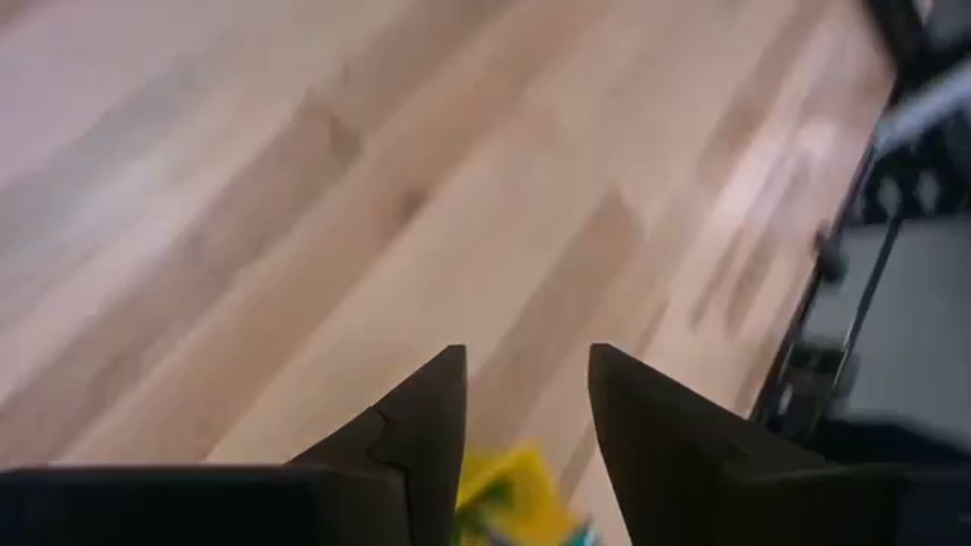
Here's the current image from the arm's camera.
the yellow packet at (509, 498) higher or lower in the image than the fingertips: lower
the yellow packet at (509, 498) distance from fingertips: 14.8 centimeters
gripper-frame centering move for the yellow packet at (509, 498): 0.1 centimeters left; 12.1 centimeters down
